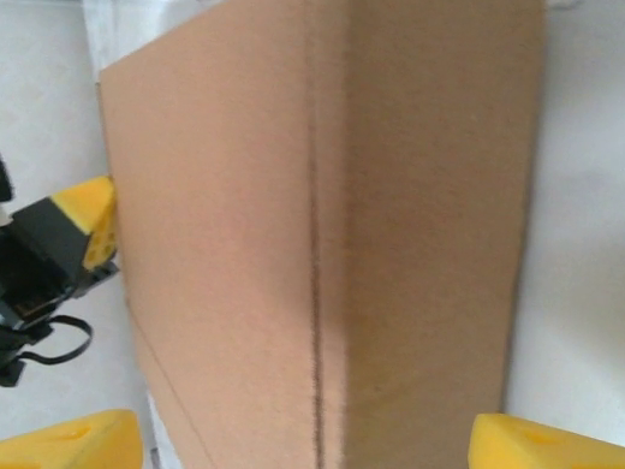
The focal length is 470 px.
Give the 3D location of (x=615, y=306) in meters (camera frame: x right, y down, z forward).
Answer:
(0.062, 0.015, 0.096)

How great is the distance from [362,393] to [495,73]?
67 millimetres

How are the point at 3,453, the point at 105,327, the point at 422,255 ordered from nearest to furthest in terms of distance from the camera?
1. the point at 3,453
2. the point at 422,255
3. the point at 105,327

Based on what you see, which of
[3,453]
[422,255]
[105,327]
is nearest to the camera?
[3,453]

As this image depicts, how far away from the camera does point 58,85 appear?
67.4cm

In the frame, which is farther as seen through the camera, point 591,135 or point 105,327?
point 105,327

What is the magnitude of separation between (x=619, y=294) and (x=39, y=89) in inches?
29.77

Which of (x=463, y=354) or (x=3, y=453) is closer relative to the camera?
(x=3, y=453)

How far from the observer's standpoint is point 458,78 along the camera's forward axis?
0.087 meters

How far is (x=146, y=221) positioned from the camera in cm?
23.1

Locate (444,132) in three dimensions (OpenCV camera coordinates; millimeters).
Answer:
(24, -19, 88)

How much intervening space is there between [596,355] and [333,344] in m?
0.059

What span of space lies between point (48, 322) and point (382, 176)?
349mm

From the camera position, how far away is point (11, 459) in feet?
0.225

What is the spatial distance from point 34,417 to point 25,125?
1.381 ft

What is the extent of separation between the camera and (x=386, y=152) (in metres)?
0.082

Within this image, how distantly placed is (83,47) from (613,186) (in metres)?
0.758

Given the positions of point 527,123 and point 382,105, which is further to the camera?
point 527,123

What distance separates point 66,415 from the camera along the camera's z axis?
0.690 m

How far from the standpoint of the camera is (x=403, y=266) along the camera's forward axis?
0.090 meters

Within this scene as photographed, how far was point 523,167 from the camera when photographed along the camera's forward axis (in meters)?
0.103

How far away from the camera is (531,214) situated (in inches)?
4.33

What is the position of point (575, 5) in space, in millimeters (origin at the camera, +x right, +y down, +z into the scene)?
(52, -45, 95)
